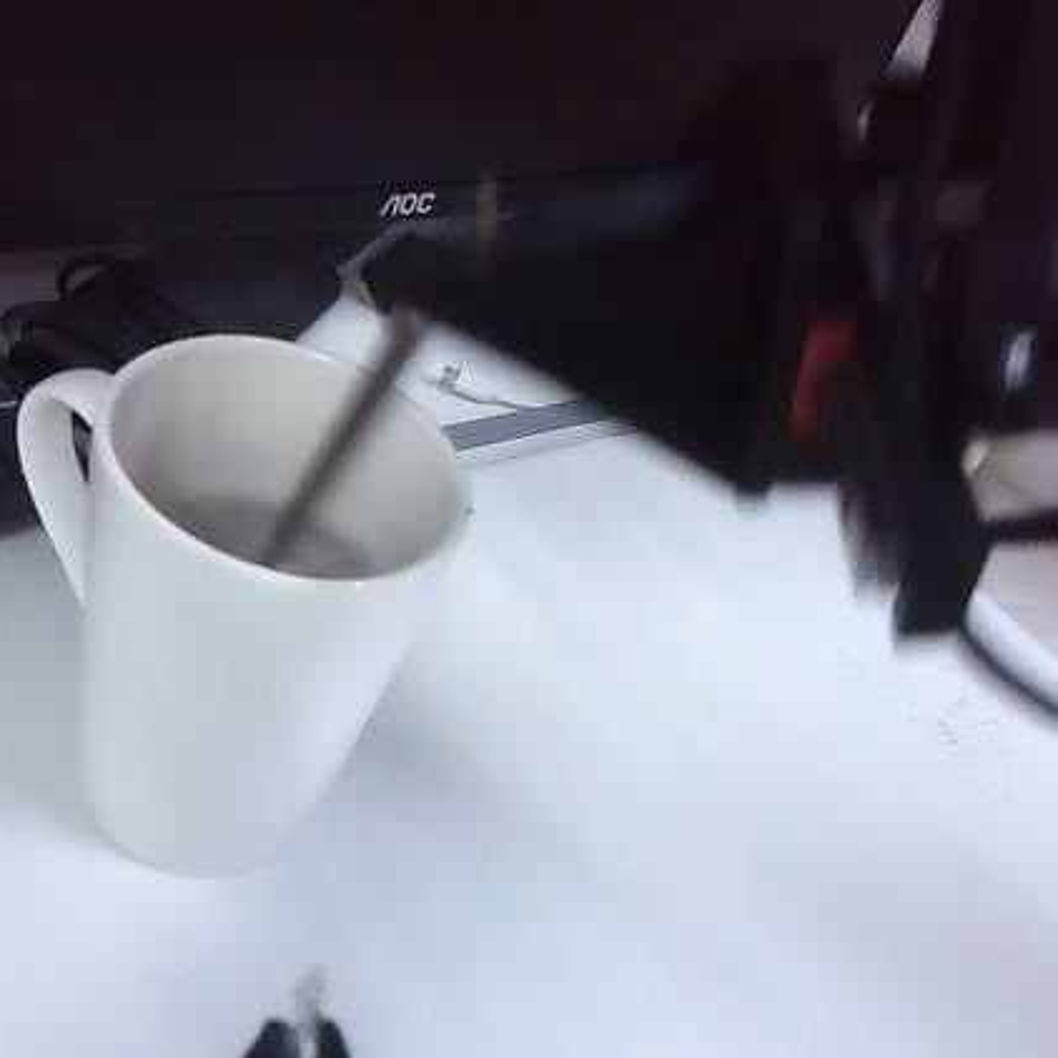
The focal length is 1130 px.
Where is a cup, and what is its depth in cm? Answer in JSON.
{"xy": [231, 678], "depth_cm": 23.6}
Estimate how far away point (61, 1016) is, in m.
0.272
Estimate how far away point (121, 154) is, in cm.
33.4
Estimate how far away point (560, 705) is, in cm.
39.4
